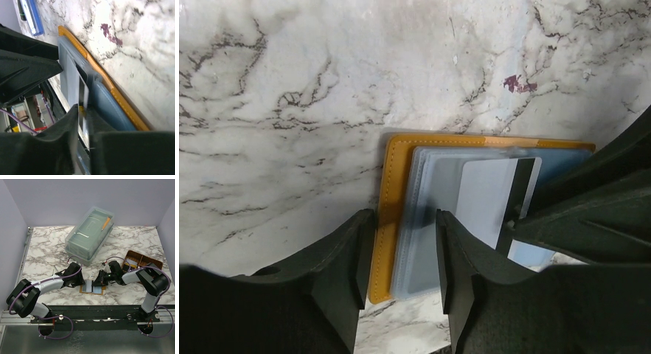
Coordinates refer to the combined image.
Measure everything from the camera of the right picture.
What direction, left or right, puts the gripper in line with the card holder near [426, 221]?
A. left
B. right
B. right
